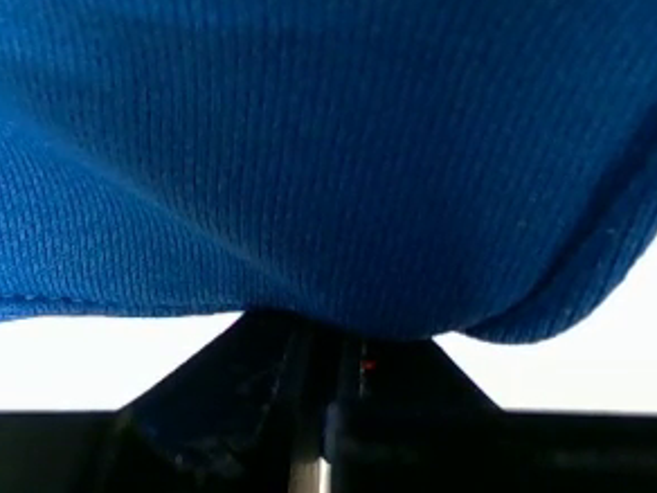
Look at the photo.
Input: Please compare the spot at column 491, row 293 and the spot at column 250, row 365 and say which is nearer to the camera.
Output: the spot at column 250, row 365
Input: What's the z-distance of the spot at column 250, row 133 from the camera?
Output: roughly 0.107 meters
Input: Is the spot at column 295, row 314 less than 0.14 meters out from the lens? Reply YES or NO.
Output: YES
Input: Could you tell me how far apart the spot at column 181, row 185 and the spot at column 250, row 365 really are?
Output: roughly 0.029 meters
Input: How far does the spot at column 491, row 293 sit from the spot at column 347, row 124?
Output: roughly 0.032 meters
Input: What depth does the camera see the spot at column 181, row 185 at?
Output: roughly 0.112 meters
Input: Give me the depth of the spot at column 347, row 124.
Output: roughly 0.106 meters
